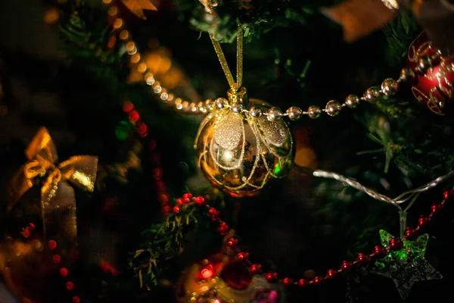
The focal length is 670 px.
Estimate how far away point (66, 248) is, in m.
0.49
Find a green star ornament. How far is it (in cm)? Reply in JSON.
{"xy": [405, 263], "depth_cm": 45.1}
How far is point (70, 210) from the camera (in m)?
0.49
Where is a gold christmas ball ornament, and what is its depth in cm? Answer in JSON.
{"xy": [244, 145], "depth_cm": 41.3}
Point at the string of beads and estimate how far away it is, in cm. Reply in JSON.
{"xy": [330, 273], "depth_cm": 45.6}
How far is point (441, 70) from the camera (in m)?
0.38
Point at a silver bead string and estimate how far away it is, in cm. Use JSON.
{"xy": [334, 104], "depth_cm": 40.7}
